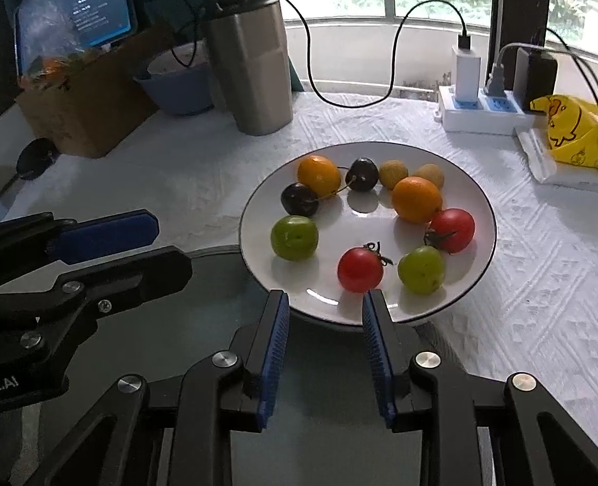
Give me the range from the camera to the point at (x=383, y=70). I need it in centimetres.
approx. 162.7cm
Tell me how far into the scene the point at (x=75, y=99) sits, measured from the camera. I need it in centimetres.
approx. 32.6cm
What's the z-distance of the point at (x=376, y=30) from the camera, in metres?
approx. 1.470m
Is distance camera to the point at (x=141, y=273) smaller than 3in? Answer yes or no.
no
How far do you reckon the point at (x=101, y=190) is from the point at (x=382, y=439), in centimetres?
approx. 39.3cm
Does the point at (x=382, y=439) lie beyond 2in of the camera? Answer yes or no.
yes
